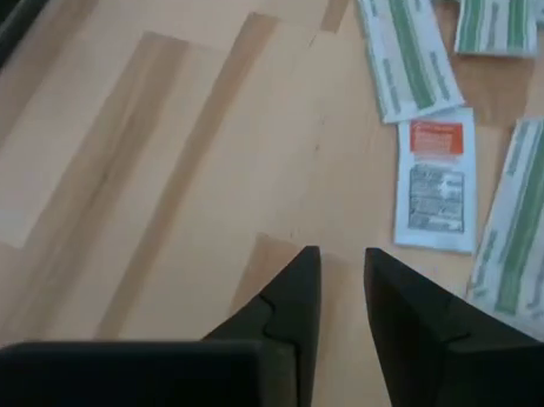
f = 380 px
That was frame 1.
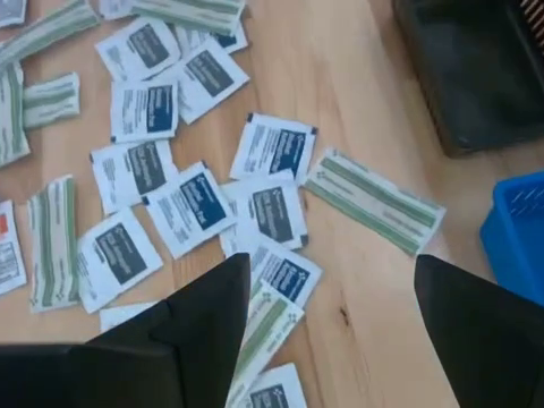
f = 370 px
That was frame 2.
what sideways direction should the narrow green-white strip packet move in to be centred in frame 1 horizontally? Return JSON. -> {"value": "left"}
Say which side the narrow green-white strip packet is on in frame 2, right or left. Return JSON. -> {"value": "right"}
